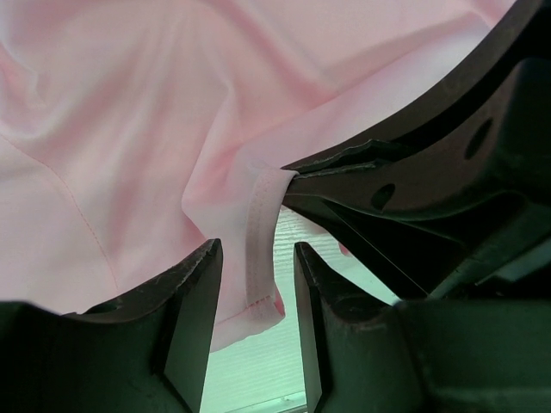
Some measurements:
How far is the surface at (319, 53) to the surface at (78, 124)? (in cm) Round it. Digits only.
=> 18
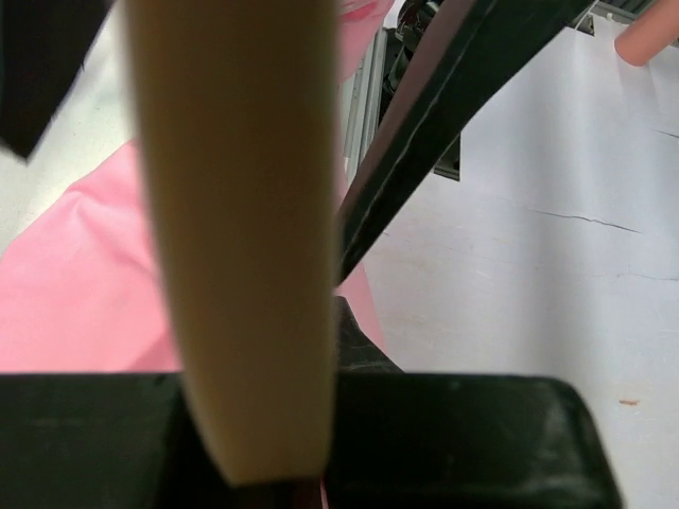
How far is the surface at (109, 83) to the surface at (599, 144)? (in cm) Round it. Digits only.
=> 65
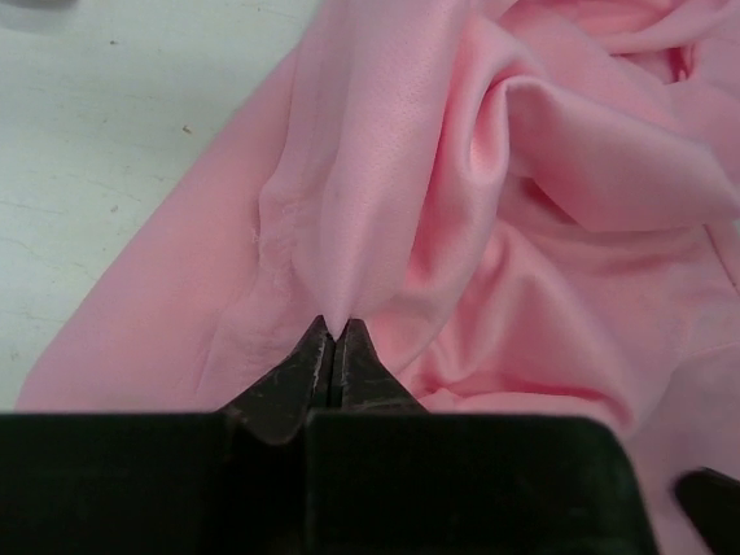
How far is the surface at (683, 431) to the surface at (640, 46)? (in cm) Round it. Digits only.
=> 16
